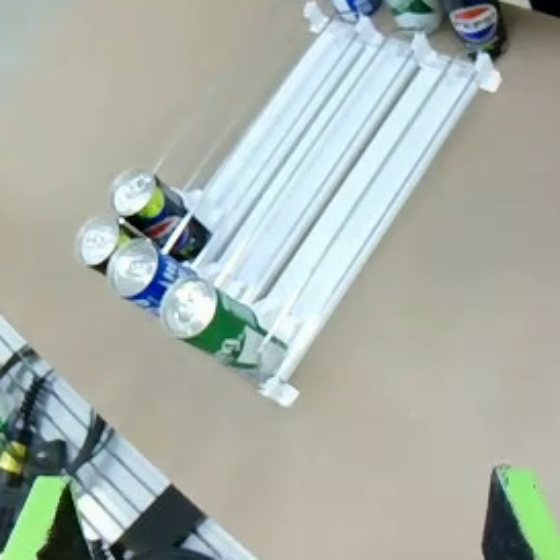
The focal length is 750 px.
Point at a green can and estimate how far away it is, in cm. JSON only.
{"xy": [197, 312], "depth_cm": 57.2}
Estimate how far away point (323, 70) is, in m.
0.797
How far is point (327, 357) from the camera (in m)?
0.670
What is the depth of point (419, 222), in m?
0.682
